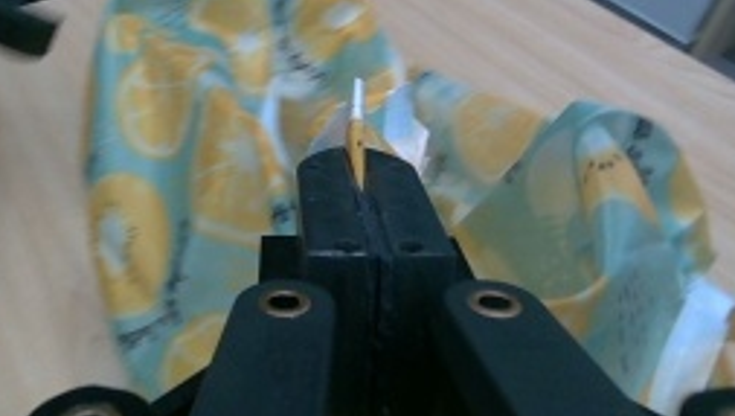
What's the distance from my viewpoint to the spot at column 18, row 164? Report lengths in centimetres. That's 36.3 centimetres.
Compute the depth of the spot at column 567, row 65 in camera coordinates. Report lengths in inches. 19.1 inches.
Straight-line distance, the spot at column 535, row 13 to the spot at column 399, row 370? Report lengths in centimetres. I'd say 50.1 centimetres.
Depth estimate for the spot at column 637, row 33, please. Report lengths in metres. The camera is 0.524 metres from the spot at column 637, row 33.
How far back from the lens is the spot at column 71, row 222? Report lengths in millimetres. I'd estimate 341 millimetres.
